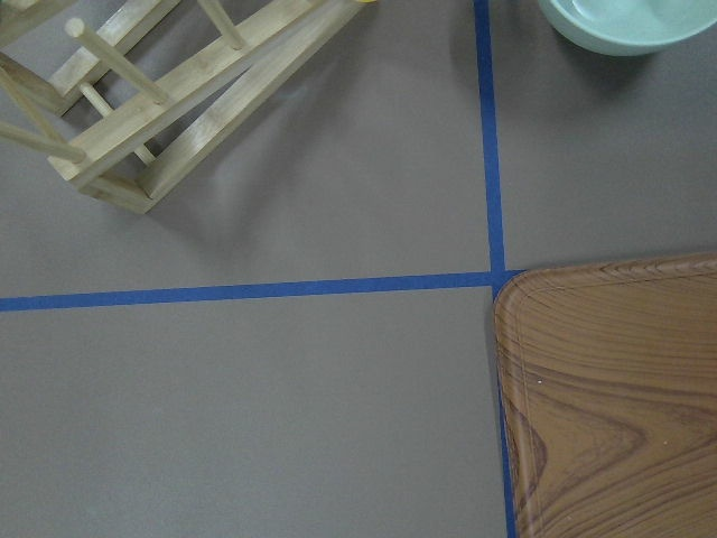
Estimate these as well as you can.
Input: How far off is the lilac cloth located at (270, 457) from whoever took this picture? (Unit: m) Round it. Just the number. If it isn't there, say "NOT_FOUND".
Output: NOT_FOUND
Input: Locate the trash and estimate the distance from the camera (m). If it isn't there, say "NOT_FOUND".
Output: NOT_FOUND
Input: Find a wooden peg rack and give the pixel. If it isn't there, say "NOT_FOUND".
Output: (145, 100)
